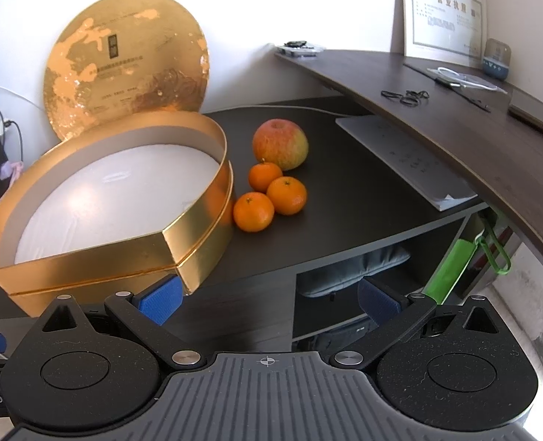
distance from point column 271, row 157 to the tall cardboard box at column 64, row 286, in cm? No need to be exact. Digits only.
no tall cardboard box in view
